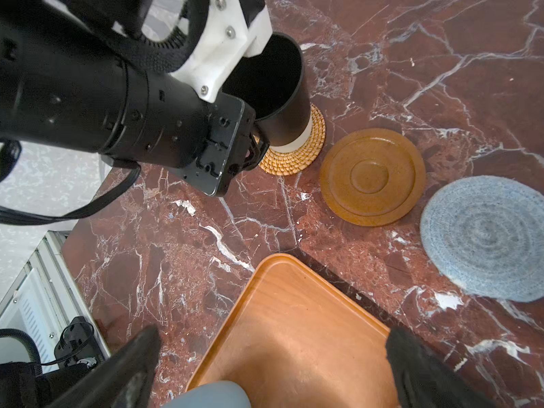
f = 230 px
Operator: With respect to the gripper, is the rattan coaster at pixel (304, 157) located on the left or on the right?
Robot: I'm going with right.
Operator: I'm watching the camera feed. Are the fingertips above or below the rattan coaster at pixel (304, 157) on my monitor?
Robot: The fingertips appear below the rattan coaster at pixel (304, 157) in the photo.
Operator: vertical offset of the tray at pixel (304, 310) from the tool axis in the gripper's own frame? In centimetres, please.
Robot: The up/down offset of the tray at pixel (304, 310) from the tool axis, in the gripper frame, is 12.6 centimetres down.
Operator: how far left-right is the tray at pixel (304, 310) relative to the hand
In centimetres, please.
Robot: It's 4.2 centimetres right.
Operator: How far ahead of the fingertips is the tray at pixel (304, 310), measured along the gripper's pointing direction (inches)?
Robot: About 4.6 inches.
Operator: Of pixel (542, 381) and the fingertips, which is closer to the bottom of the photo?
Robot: Pixel (542, 381) is nearer the bottom of the photo than the fingertips.
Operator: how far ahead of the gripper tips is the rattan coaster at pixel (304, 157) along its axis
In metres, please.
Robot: The rattan coaster at pixel (304, 157) is 0.232 metres ahead.
